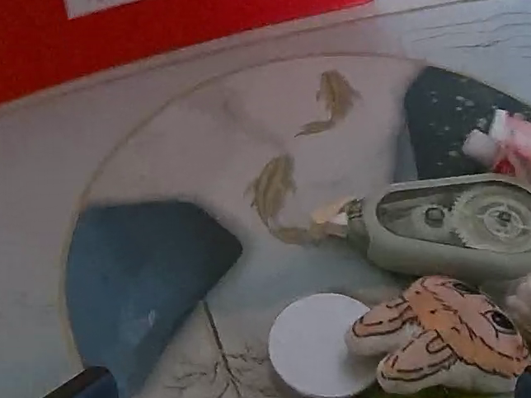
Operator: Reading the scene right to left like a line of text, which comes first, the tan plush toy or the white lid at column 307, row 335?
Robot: the tan plush toy
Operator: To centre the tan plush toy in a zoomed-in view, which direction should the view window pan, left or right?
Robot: right
